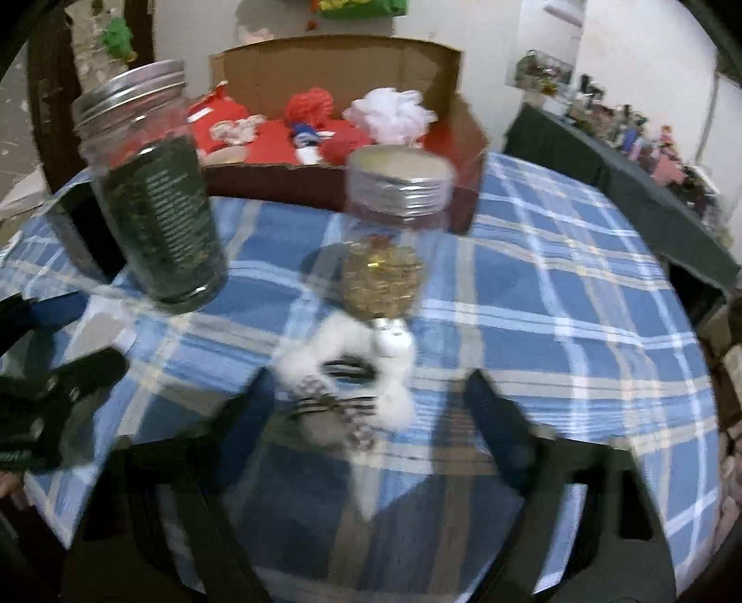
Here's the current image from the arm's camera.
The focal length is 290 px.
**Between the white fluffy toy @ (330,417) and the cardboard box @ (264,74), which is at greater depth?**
The cardboard box

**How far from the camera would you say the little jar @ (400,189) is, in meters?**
Around 0.091 meters

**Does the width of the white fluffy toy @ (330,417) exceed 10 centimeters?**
No

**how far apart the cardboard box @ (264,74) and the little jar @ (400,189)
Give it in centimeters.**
Around 41.7 centimeters

